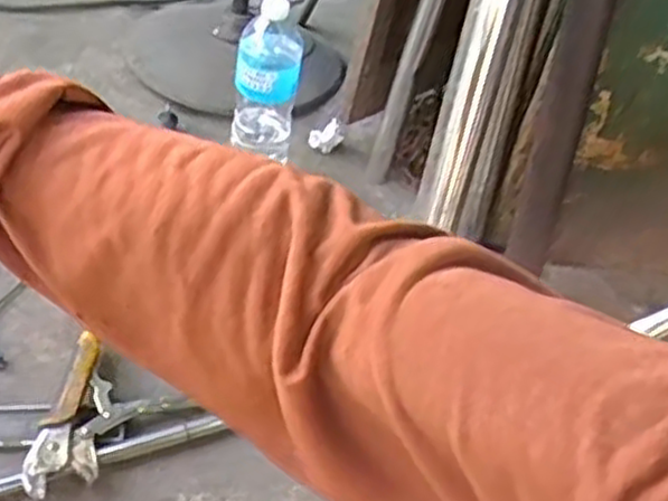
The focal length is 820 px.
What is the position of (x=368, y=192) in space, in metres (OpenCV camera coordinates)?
(0.048, -0.081, 1.173)

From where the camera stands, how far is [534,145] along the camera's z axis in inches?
40.24

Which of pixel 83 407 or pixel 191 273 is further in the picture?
pixel 83 407

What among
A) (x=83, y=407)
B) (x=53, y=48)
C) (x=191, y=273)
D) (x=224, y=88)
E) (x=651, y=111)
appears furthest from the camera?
(x=53, y=48)

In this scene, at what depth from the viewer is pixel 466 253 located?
328 millimetres

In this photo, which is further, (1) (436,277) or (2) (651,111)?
(2) (651,111)

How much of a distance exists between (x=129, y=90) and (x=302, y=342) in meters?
0.95

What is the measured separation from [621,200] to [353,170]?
0.36m

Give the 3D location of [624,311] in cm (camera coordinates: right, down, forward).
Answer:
(39.2, 8.4, 115.3)

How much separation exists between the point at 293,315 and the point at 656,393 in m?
0.14

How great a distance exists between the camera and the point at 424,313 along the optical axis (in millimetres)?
296

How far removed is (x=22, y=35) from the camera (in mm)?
1266

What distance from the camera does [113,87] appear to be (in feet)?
3.96

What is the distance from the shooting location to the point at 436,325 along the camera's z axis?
0.29 metres

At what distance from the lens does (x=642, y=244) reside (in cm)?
114.7

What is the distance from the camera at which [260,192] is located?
1.117 ft

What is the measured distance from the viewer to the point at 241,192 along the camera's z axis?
337mm

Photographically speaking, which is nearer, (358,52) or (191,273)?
(191,273)

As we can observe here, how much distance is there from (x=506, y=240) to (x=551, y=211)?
2.63 inches

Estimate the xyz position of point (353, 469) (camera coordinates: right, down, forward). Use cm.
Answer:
(0.8, 9.5, 35.6)

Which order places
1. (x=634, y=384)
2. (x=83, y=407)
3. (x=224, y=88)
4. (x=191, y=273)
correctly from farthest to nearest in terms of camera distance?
(x=224, y=88)
(x=83, y=407)
(x=191, y=273)
(x=634, y=384)

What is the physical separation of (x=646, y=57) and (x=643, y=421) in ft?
2.61

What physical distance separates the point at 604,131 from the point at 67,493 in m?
0.75
